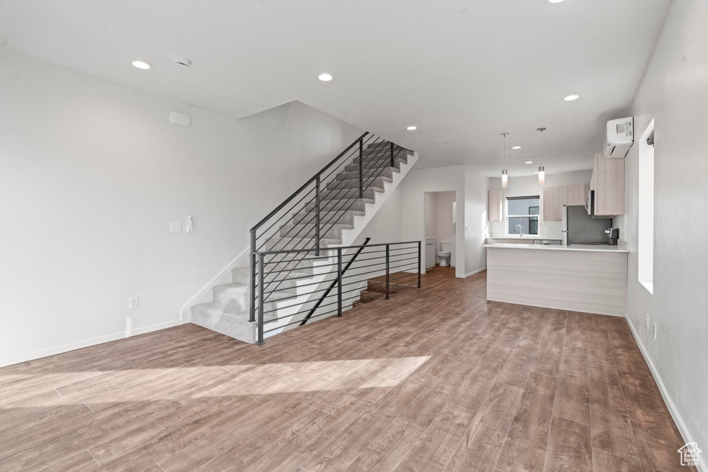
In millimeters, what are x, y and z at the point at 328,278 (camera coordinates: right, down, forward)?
(-339, 567, 4539)

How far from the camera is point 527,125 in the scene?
4781mm

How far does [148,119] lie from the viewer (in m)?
3.68

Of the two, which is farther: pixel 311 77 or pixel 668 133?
pixel 311 77

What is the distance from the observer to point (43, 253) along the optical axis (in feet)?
9.86

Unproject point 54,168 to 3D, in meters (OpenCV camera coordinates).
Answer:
(-2.71, -0.61, 3.05)

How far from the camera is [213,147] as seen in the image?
4.30 meters

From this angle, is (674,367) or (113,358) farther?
(113,358)

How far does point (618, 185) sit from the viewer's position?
4328 millimetres

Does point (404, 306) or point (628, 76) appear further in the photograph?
point (404, 306)

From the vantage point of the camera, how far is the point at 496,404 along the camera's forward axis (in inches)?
86.7

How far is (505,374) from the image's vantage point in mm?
2646

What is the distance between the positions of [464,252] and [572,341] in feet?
14.4

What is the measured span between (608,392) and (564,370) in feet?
1.22

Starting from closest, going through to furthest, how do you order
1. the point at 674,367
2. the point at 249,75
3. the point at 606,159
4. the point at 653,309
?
the point at 674,367 → the point at 653,309 → the point at 249,75 → the point at 606,159

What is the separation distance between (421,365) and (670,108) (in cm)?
255

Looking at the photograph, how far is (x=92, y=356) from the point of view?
304 centimetres

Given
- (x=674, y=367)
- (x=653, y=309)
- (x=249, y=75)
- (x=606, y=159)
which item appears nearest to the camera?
(x=674, y=367)

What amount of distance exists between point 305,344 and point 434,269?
6269mm

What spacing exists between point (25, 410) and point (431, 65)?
395cm

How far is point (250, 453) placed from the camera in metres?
1.74

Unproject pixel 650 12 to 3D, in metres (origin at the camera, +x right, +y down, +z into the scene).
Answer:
(1.98, -1.50, 2.26)

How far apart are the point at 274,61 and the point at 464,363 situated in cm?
307
